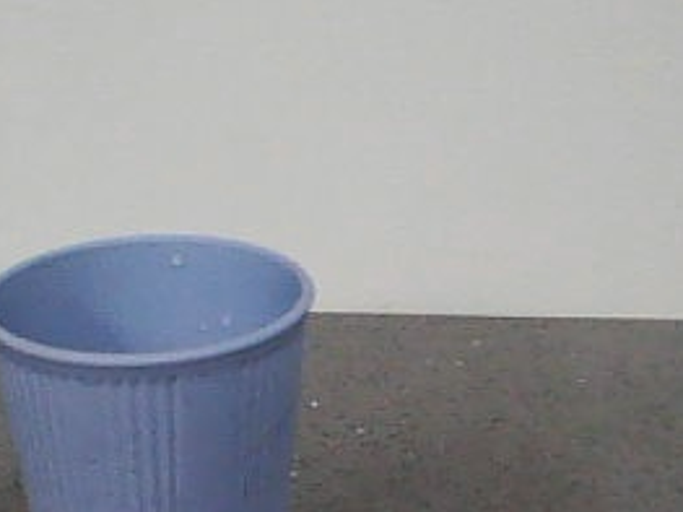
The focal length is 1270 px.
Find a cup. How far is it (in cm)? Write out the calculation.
Position in the image: (146, 445)
Edges: (22, 475), (296, 405)
Size in the image = sqrt((296 - 22)**2 + (475 - 405)**2) = 283 px
Physical size ~ 6.8 cm
Depth = focal length * physical size / size in the image = 1270 * 6.8 / 283 = 30.5 cm
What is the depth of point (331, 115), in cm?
53.2
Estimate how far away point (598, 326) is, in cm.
54.2
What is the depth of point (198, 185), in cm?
55.3
